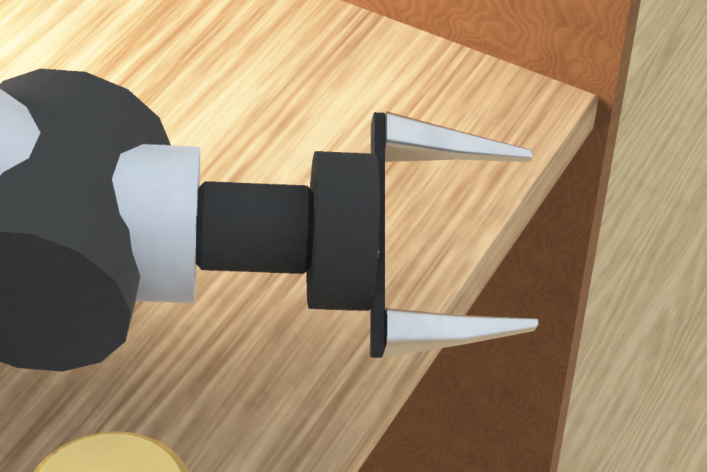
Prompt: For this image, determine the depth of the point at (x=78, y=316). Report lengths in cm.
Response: Approximately 73.4 cm

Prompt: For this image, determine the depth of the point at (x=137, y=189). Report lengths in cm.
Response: Approximately 73.7 cm

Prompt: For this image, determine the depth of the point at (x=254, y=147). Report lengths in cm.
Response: Approximately 96.8 cm

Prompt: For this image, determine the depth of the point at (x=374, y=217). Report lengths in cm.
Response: Approximately 74.3 cm

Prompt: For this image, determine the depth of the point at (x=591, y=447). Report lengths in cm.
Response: Approximately 163.0 cm

